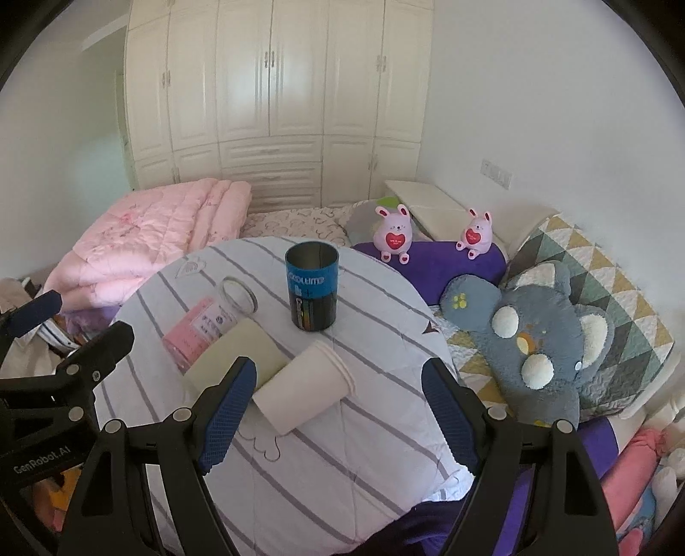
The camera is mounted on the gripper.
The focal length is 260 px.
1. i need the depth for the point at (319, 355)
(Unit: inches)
10.0in
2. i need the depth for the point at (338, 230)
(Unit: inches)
56.8in
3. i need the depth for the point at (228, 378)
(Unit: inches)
3.7in
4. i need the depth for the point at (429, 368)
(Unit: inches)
4.1in
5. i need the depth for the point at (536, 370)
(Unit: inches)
19.7in
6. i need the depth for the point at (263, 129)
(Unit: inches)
63.5in
